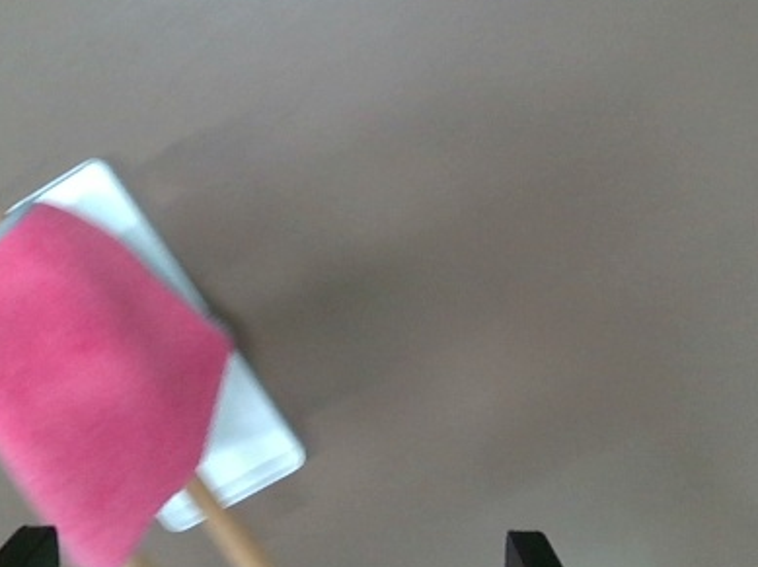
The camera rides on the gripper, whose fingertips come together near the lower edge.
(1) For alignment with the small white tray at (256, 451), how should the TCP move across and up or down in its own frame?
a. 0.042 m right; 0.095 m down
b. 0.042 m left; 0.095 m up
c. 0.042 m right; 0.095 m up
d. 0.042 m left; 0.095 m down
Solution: d
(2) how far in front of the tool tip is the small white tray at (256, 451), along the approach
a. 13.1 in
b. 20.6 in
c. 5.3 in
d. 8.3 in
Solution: a
